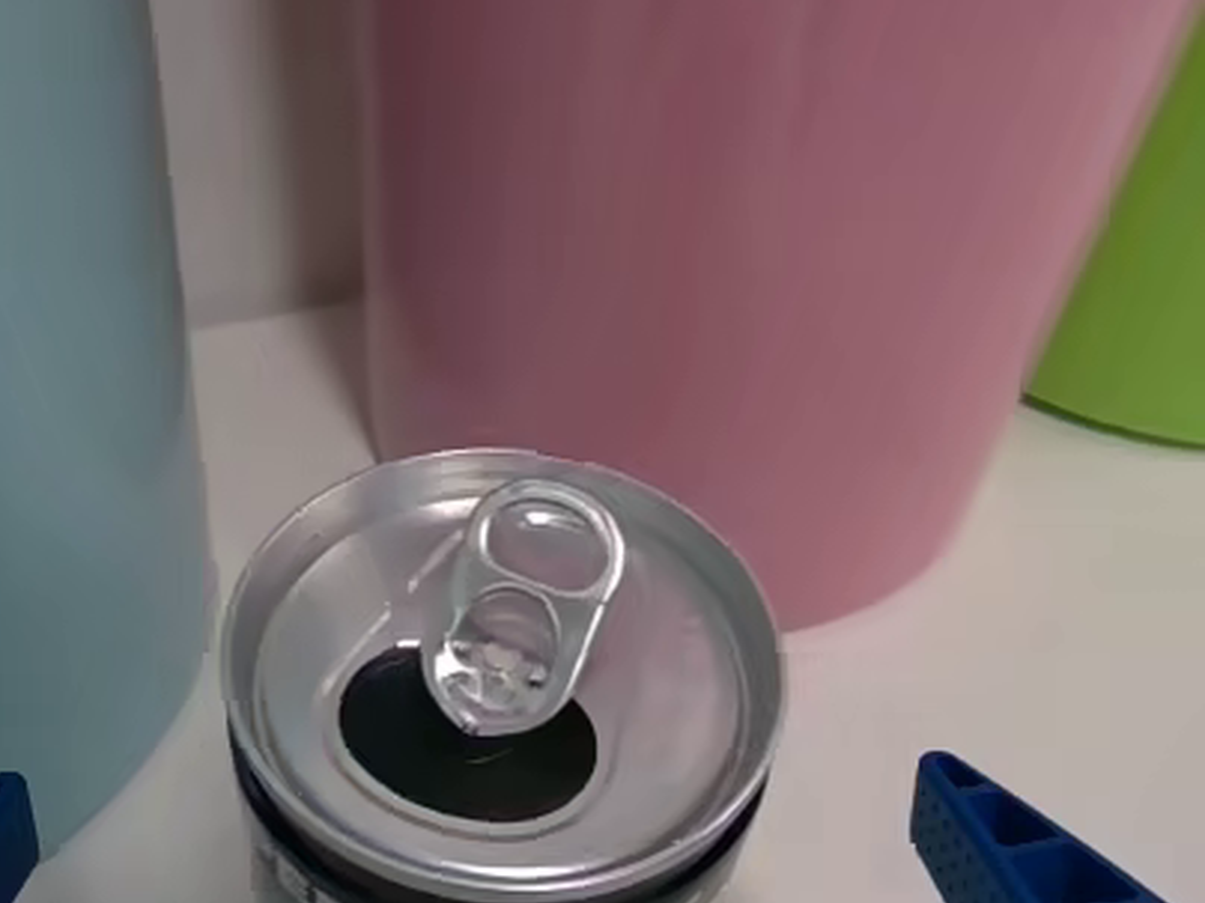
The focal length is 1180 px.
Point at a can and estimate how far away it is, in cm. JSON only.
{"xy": [487, 776], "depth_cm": 10.1}
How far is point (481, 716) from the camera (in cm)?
10.4
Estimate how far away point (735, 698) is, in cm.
10.7
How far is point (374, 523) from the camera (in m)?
0.119
